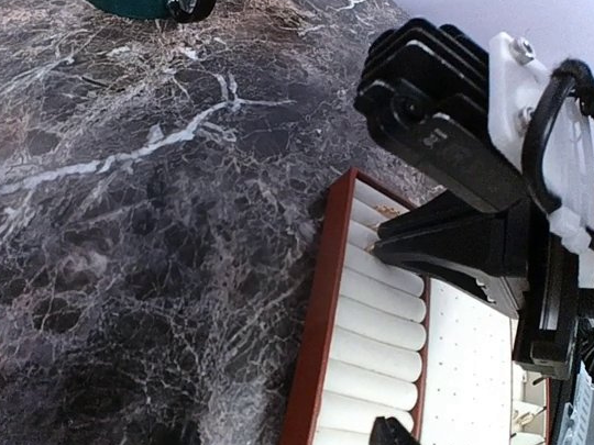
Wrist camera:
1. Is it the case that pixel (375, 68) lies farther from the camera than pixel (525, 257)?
No
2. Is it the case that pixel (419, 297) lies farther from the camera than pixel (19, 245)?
Yes
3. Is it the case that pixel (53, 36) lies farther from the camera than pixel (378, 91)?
Yes
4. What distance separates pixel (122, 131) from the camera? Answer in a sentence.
The depth is 174 millimetres.
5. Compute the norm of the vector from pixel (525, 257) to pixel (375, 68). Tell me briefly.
82 millimetres or so.
